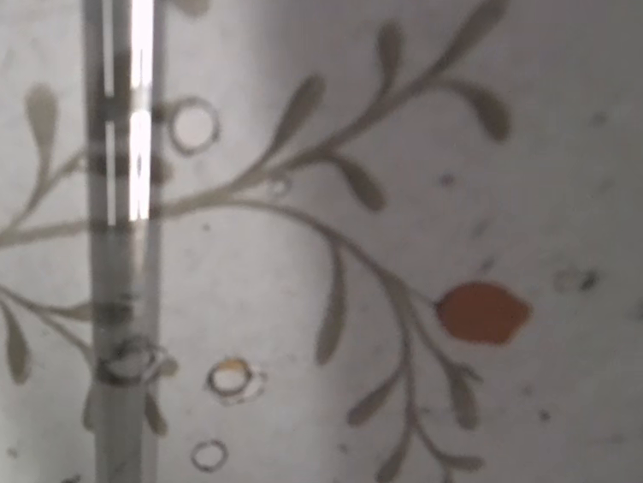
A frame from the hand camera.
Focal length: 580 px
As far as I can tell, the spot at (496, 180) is 7 centimeters from the camera.
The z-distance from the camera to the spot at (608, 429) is 9 centimeters.
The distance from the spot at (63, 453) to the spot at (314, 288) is 4 centimeters.
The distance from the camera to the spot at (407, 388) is 8 centimeters.
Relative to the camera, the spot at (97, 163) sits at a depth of 6 centimeters.
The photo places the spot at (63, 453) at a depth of 7 centimeters.
